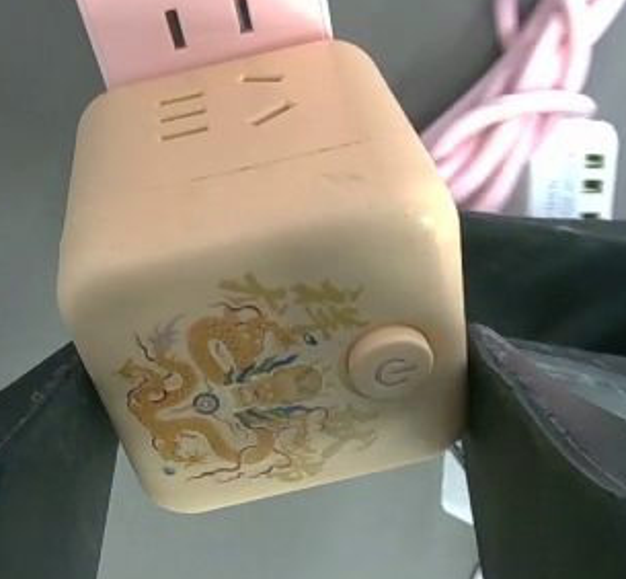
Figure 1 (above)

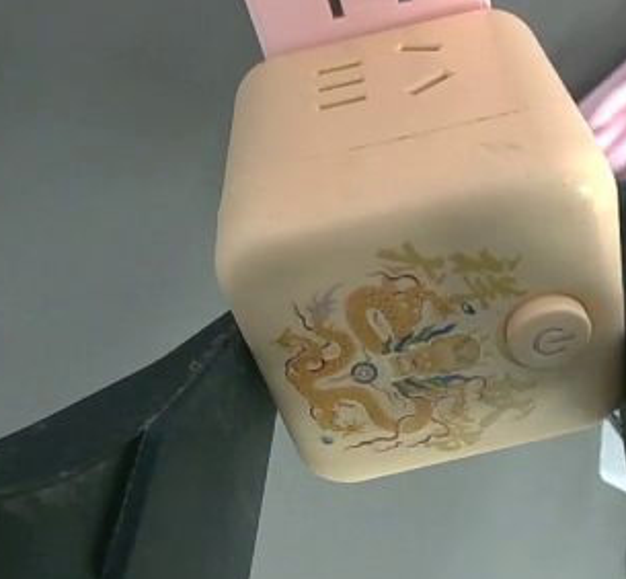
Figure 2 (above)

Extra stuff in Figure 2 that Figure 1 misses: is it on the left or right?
left
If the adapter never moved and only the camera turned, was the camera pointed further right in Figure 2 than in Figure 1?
no
